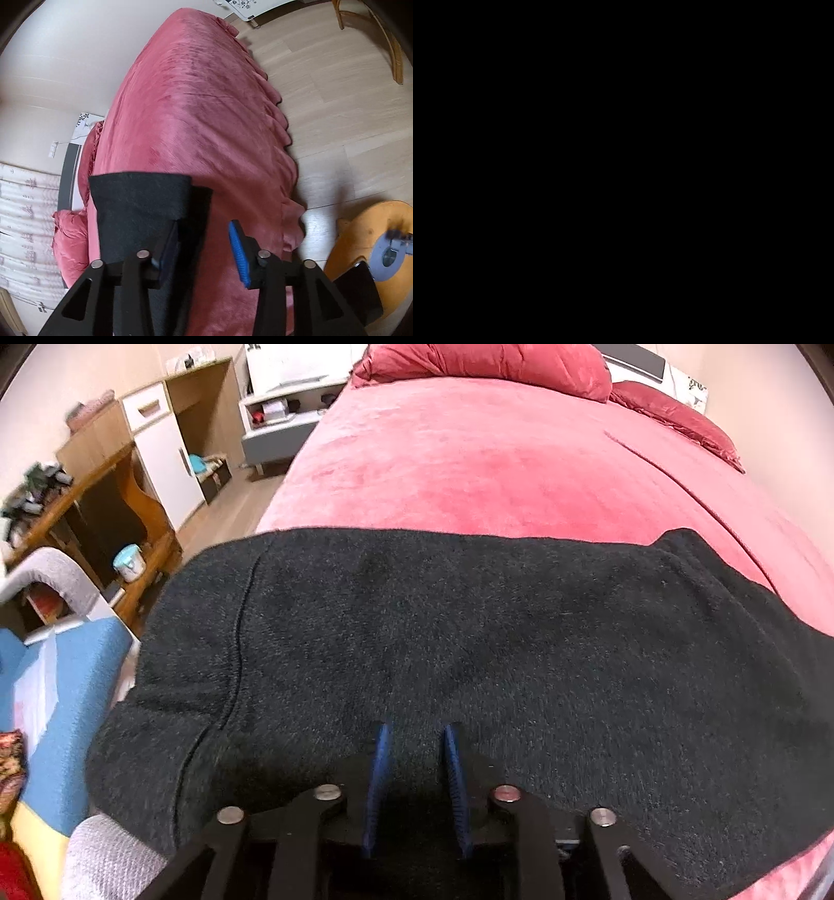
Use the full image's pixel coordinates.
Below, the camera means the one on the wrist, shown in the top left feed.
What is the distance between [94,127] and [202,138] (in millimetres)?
1159

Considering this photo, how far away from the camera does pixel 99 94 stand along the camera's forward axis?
130.1 cm

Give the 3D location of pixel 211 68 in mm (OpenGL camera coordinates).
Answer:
(15, 216, -253)

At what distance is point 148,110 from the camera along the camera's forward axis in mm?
220

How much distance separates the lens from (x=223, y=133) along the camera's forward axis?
22.3 centimetres

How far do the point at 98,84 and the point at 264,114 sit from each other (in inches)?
66.82

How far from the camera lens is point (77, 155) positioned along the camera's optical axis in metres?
1.392

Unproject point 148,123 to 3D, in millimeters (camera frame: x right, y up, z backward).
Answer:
(-79, 81, -208)

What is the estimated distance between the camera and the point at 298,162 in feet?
1.431

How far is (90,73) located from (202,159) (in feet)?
5.549

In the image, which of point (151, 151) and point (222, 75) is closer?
point (151, 151)

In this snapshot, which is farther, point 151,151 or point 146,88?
point 146,88

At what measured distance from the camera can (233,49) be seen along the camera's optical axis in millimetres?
365

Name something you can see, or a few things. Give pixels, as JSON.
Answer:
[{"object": "pants", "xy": [139, 204]}]

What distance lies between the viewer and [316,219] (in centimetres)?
37.6

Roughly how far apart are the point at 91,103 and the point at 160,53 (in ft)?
5.780

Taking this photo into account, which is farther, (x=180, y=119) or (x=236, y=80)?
(x=236, y=80)

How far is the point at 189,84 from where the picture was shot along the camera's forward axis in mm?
213
